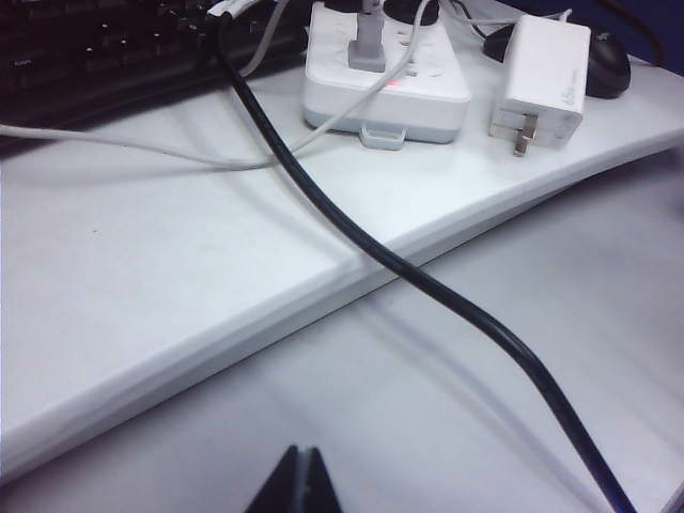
- planar gripper move to the socket at x=390, y=96: right by 28 millimeters, then up by 30 millimeters
- Hand cam up/down from the gripper axis for the charger at x=545, y=70: up
- gap fingertips the grey plug at x=366, y=44: 224 millimeters
- side shift to align with the charger at x=545, y=70: right by 115 millimeters
